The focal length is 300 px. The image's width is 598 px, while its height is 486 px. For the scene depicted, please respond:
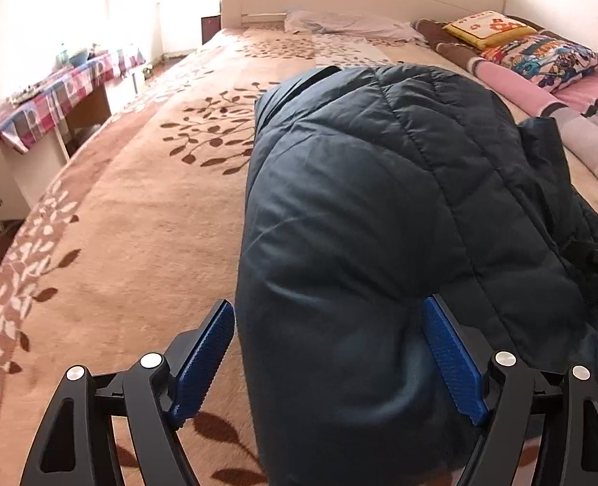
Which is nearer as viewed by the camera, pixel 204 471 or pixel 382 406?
pixel 382 406

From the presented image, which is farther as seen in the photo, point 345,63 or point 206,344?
point 345,63

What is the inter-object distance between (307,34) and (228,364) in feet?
4.37

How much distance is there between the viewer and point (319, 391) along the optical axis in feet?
0.36

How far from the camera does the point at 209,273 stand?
0.25 metres

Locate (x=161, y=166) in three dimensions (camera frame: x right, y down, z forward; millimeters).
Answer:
(-180, -97, 347)

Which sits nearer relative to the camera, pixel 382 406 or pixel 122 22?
pixel 382 406

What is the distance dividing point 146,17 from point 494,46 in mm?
3108

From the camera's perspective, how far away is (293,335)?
0.402ft

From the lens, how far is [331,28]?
1.10 meters

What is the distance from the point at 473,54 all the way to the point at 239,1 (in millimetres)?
1257

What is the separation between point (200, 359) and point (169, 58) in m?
3.74

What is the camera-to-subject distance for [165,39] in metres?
2.54

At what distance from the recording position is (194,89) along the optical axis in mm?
559

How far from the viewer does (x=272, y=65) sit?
0.67 metres

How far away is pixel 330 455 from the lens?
0.313ft

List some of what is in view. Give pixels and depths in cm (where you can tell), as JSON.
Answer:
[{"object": "leaf-patterned bed cover", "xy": [130, 218], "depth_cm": 28.5}, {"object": "dark blue puffer jacket", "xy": [380, 218]}, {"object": "checked cloth", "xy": [54, 103]}]

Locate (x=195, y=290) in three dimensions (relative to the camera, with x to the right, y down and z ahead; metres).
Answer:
(-0.087, 0.039, 0.234)
